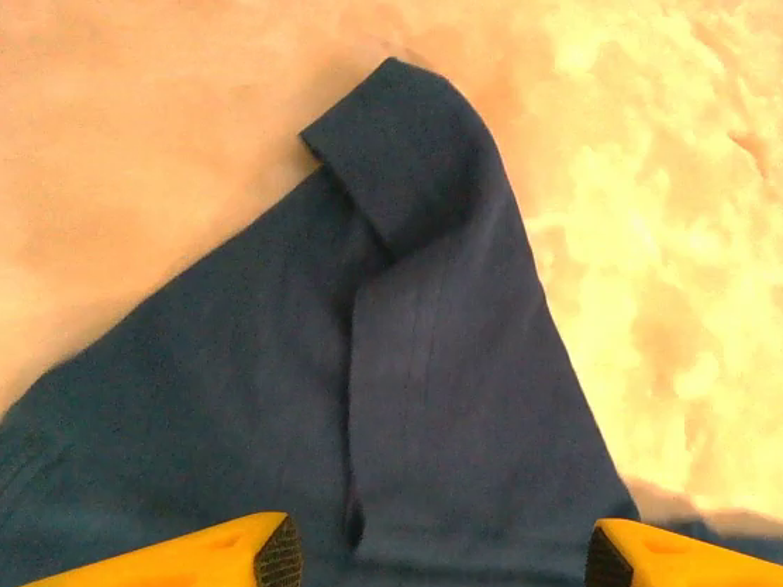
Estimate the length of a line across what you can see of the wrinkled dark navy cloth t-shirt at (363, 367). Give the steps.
Actual span ≈ 15.8 cm
Endpoints: (59, 367), (571, 367)
Apparent span = 571 − 59 = 512 px
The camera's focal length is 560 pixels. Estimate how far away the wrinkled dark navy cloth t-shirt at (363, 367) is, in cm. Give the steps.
Depth = focal length × actual span ÷ apparent span = 560 × 15.8 ÷ 512 = 17.3 cm
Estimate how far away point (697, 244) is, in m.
0.230
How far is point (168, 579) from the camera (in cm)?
7.2
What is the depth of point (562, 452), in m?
0.202
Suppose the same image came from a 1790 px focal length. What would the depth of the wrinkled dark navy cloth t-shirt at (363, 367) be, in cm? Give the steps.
Depth = focal length × actual span ÷ apparent span = 1790 × 15.8 ÷ 512 = 55.2 cm
